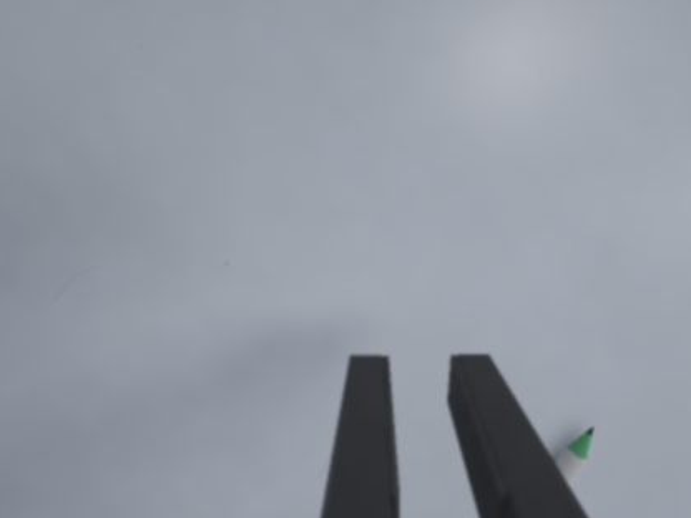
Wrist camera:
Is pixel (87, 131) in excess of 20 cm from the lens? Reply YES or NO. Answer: NO
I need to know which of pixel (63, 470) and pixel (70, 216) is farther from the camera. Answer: pixel (63, 470)
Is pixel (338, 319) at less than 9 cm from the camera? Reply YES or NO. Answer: NO
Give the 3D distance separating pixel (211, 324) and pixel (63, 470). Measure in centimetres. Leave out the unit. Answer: 7.7
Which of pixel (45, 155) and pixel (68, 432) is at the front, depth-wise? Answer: pixel (45, 155)
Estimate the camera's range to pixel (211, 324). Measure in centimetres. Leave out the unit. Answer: 12.0
